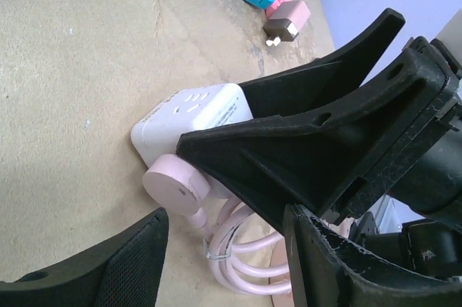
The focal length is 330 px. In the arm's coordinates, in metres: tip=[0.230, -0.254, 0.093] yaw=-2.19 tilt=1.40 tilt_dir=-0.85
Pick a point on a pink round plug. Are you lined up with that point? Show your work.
Pink round plug: at (175, 184)
Where the gripper would land, going straight down: (124, 234)
Gap right in the picture: about -0.005 m (measured in the arm's xy plane; from this camera angle, the point appears right of the landing spot)
Gap up in the picture: about 0.019 m
Picture right, in the arm's axes = (cos(yaw), sin(yaw)) = (cos(-2.19), sin(-2.19)) = (-0.580, -0.814)
Picture up, in the arm's axes = (-sin(yaw), cos(yaw)) = (0.814, -0.580)
Move = gap right * picture right + gap up * picture up = -0.005 * (-0.580, -0.814) + 0.019 * (0.814, -0.580) = (0.018, -0.007) m
Goal = tip + move = (0.230, -0.254) + (0.018, -0.007) = (0.248, -0.261) m
Length of the move = sqrt(0.018^2 + (-0.007)^2) = 0.019 m
Lined up (within 0.02 m)? 0.019 < 0.02, so yes
